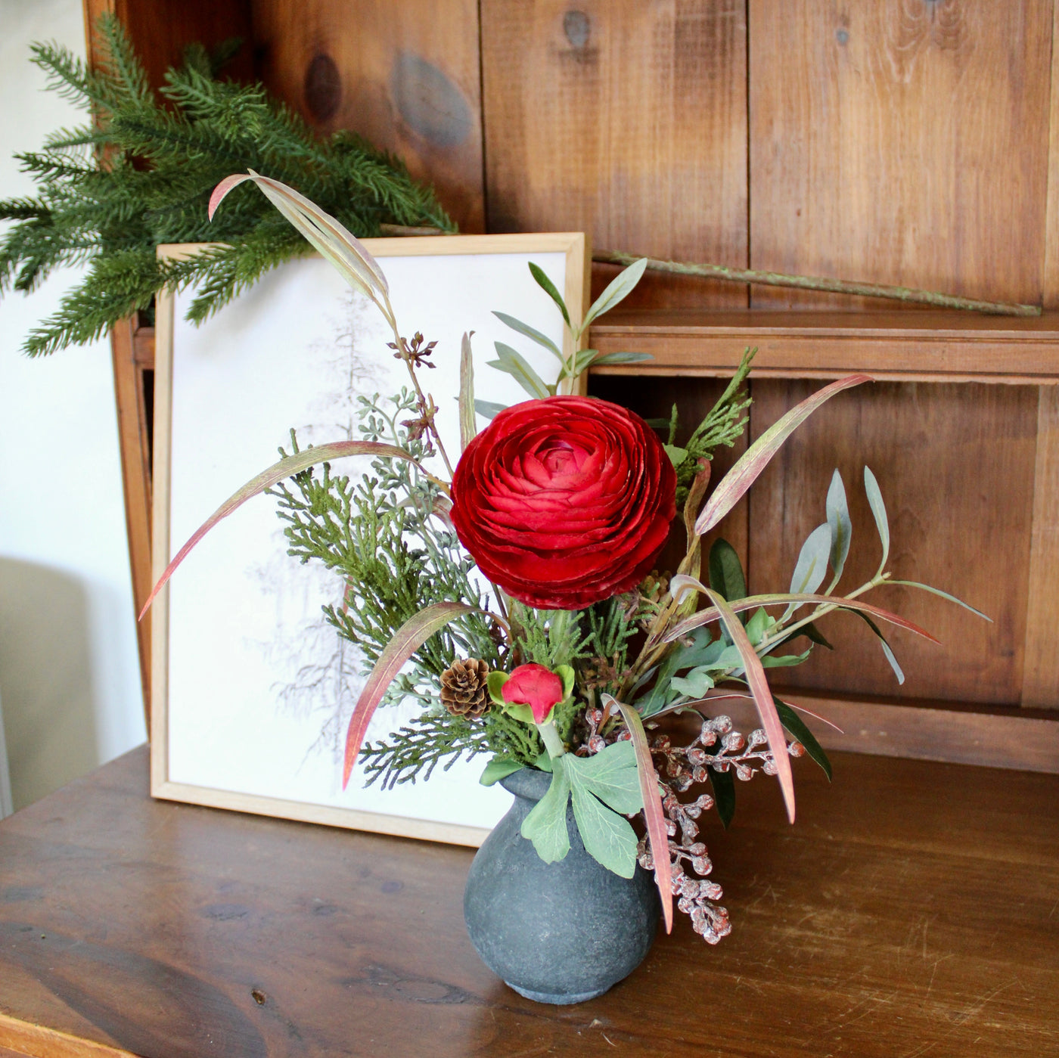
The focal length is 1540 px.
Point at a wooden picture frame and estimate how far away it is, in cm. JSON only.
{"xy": [163, 496], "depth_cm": 96.9}
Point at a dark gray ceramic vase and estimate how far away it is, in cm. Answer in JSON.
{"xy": [555, 910], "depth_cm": 74.4}
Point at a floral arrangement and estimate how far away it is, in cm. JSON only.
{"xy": [563, 592], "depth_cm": 66.9}
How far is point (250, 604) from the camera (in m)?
0.951
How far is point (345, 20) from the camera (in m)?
1.000
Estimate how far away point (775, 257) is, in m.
0.952
